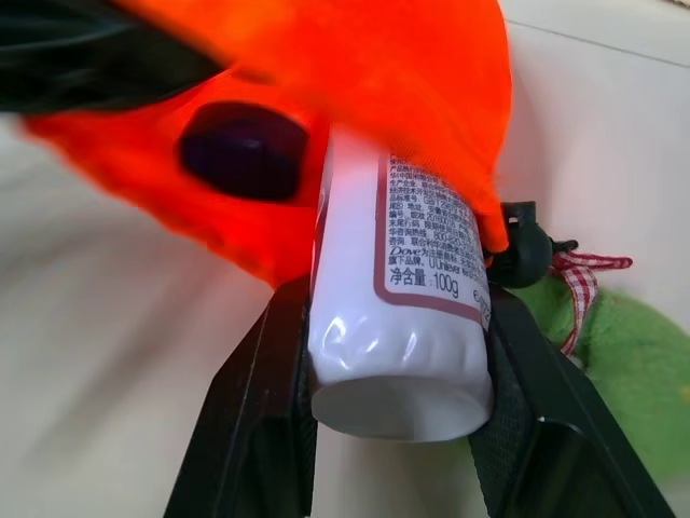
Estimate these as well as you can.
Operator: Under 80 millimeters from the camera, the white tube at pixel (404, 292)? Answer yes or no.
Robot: yes
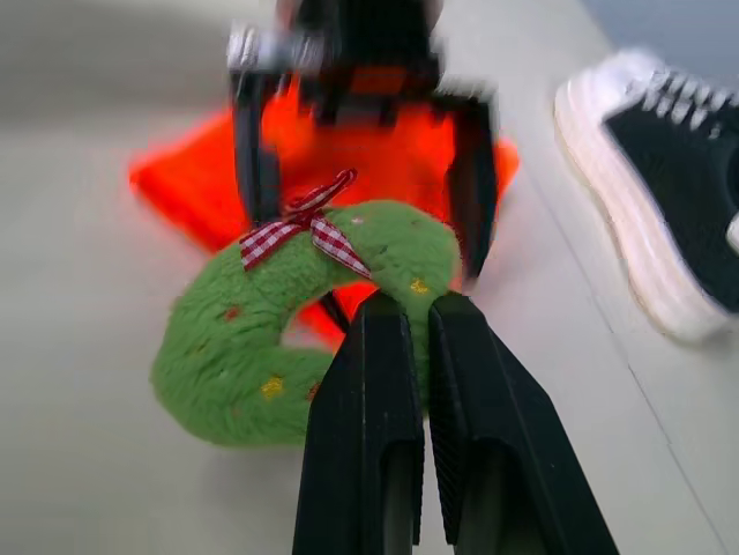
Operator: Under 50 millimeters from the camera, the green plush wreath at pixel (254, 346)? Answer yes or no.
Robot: no
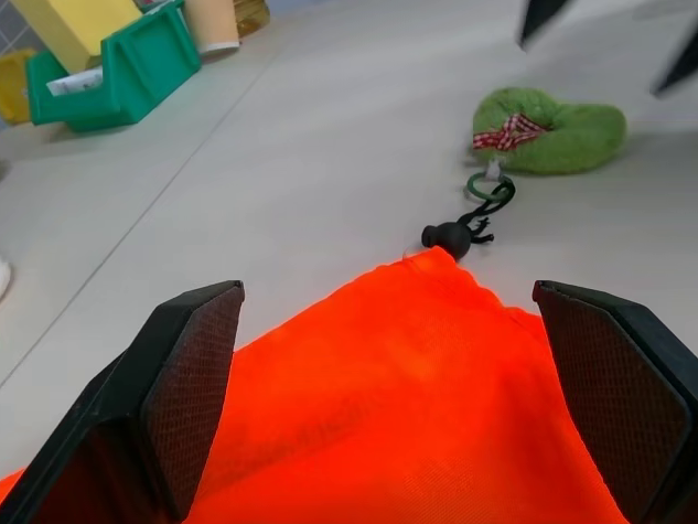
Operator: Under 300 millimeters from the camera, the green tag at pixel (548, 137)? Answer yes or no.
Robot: yes
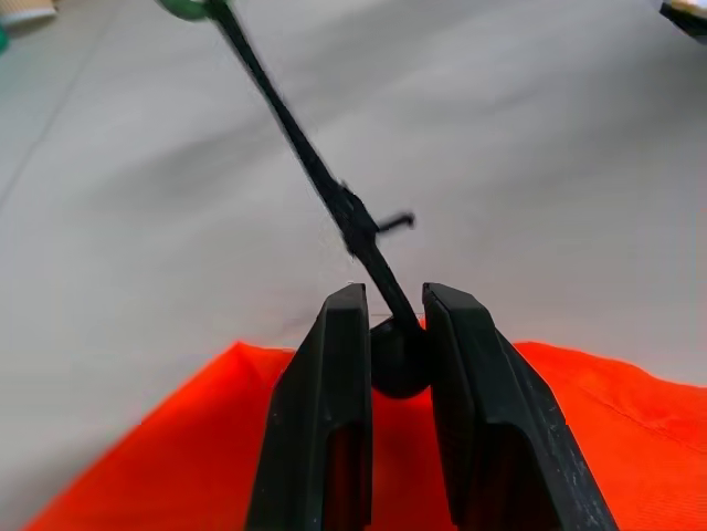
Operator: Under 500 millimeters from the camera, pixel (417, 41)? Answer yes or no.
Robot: yes
